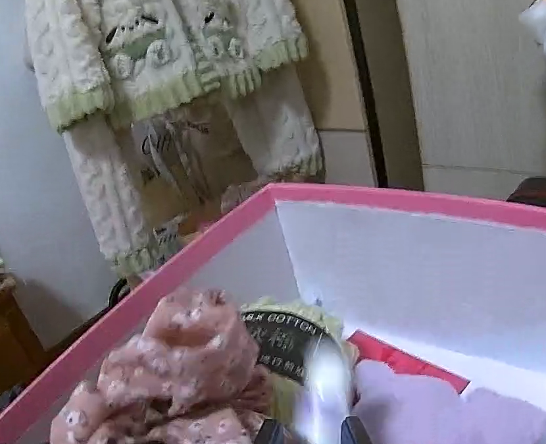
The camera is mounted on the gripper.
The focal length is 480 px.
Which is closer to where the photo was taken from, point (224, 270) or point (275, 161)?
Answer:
point (224, 270)
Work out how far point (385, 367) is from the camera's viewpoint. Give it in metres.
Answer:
0.255
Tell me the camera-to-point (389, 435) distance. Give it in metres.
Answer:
0.209
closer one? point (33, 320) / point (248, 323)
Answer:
point (248, 323)
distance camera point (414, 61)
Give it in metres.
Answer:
0.880
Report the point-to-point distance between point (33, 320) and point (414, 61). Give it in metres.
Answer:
1.288
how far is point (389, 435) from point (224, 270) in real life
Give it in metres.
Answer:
0.137
